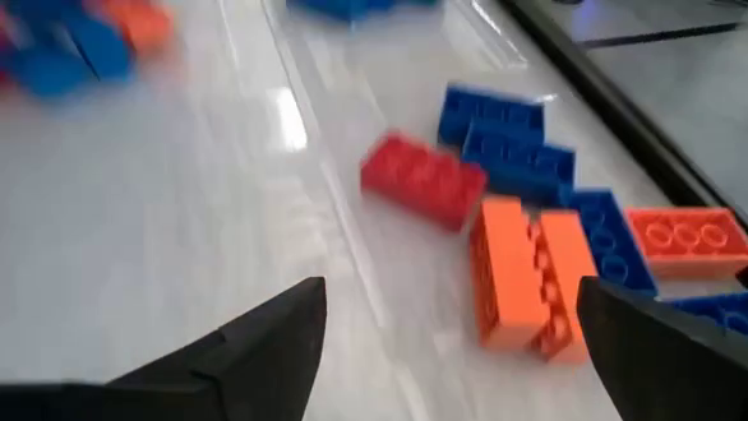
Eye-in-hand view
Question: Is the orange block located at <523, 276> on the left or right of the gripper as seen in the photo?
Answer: right

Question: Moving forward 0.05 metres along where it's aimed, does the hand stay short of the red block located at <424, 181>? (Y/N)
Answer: Y

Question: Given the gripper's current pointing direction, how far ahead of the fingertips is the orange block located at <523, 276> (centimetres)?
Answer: roughly 6.3 centimetres

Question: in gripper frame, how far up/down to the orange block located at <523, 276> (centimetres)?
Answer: down 2.6 centimetres

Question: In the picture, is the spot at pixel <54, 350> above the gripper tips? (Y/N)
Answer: N

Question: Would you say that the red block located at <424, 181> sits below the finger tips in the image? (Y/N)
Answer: N

